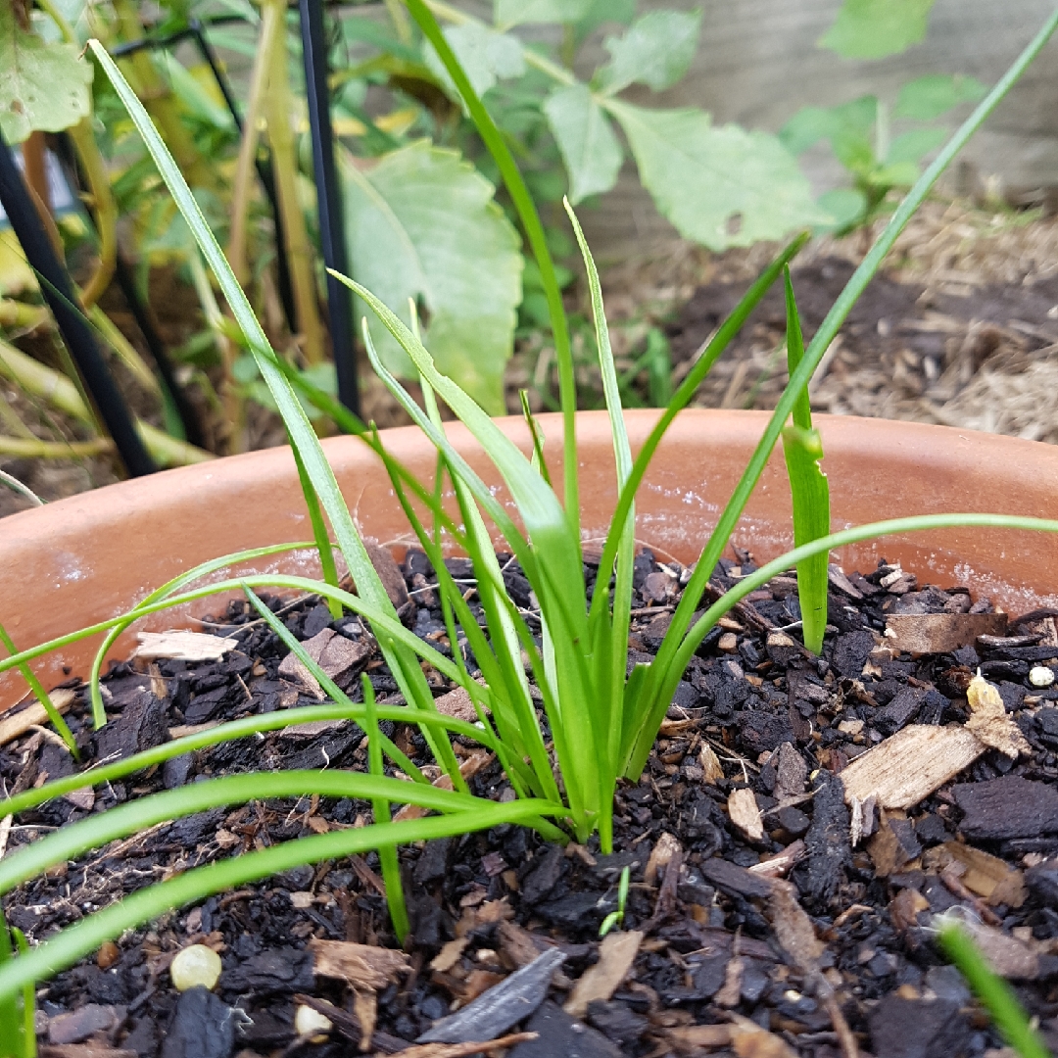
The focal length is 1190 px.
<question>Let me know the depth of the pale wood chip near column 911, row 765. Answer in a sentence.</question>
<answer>It's roughly 18.1 centimetres from the lens.</answer>
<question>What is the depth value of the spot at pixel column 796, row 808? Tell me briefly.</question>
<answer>Somewhere near 17.9 centimetres.</answer>
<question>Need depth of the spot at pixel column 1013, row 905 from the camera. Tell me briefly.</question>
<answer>Depth: 16.5 centimetres.</answer>
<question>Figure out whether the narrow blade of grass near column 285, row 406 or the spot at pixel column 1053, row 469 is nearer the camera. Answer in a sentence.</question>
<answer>The narrow blade of grass near column 285, row 406 is in front.</answer>
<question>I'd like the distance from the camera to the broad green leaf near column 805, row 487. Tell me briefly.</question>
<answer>About 18.1 centimetres from the camera.</answer>
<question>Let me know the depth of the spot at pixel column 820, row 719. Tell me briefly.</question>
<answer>19.2 centimetres.</answer>
